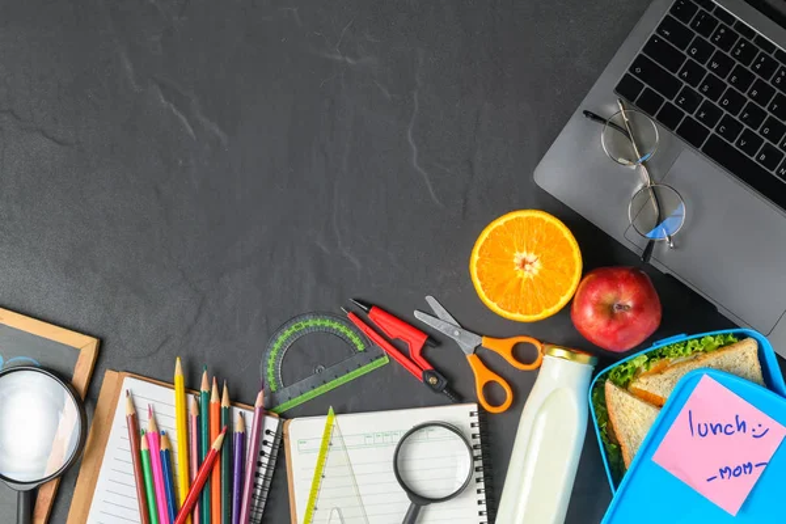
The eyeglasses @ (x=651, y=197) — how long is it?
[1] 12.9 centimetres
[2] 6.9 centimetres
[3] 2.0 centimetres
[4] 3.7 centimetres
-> [1] 12.9 centimetres
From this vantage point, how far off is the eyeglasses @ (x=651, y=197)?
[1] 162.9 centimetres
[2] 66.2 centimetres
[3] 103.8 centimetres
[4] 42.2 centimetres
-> [3] 103.8 centimetres
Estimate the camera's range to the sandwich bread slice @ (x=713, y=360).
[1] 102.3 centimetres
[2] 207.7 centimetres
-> [1] 102.3 centimetres
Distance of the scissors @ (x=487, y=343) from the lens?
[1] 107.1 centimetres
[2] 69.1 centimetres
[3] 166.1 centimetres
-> [1] 107.1 centimetres
